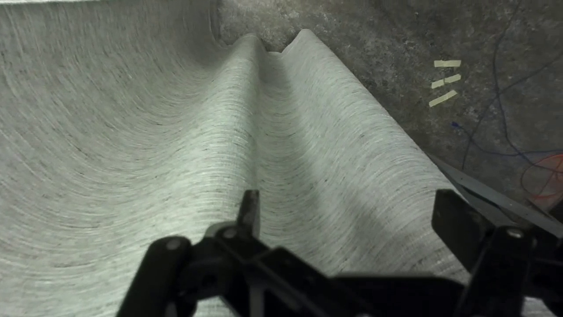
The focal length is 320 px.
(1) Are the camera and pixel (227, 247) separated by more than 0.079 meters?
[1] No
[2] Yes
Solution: [2]
